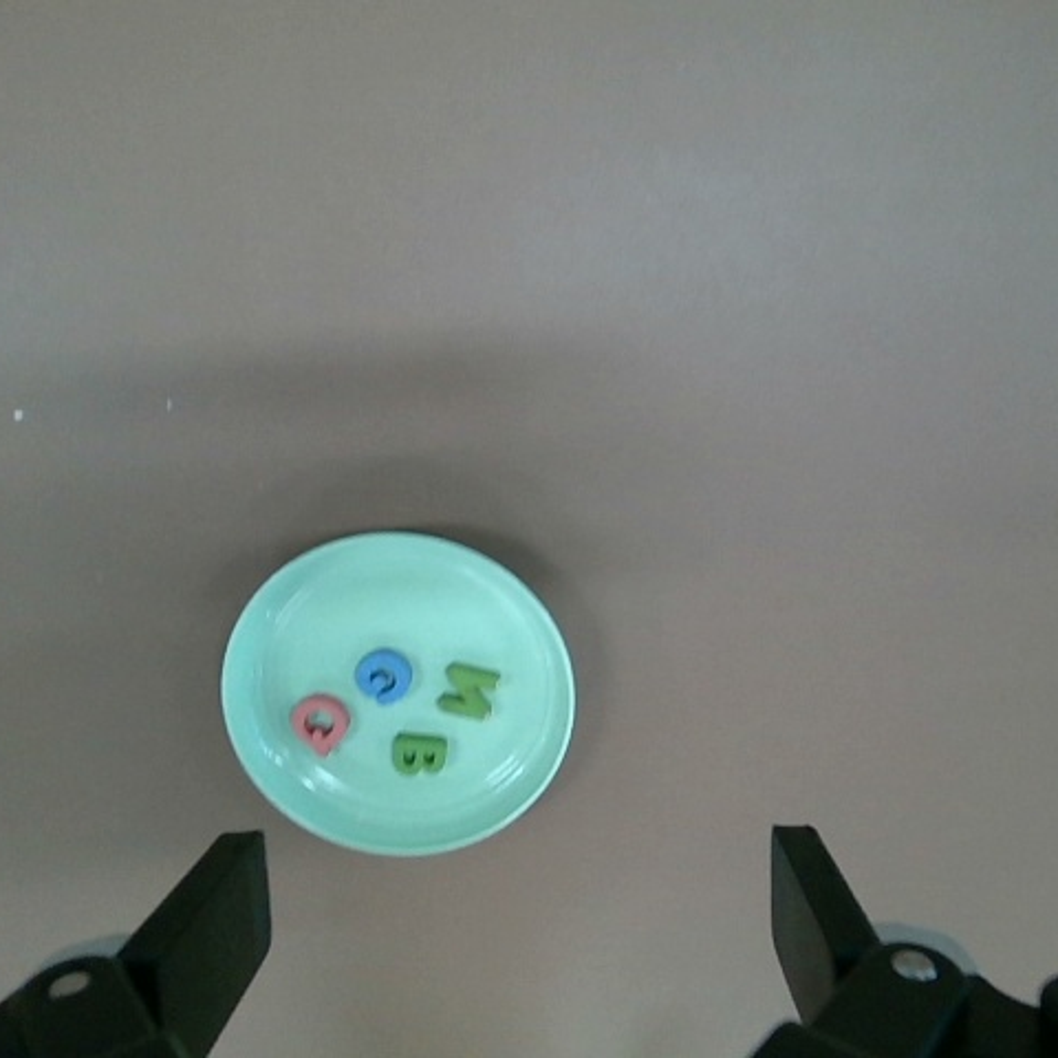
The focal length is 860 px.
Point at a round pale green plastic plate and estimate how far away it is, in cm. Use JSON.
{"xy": [422, 596], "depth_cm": 48.7}
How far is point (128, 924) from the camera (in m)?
0.542
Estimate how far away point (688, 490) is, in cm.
48.0
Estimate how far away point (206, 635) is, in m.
0.493
